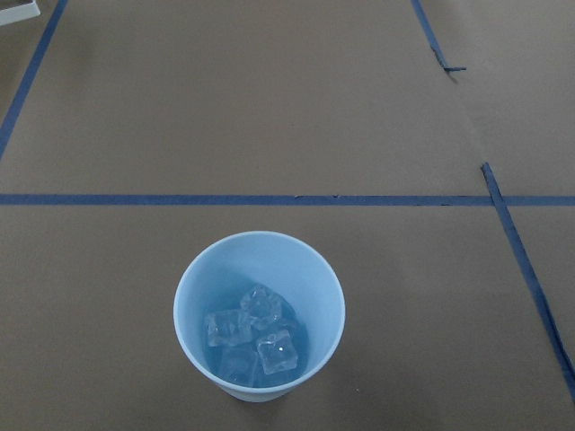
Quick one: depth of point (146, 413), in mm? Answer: 236 mm
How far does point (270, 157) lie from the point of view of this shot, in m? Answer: 0.347 m
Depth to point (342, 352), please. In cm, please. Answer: 26.4 cm
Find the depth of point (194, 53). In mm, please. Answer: 411 mm
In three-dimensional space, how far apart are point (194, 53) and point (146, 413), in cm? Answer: 32.4 cm
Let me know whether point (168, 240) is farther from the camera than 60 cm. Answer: No
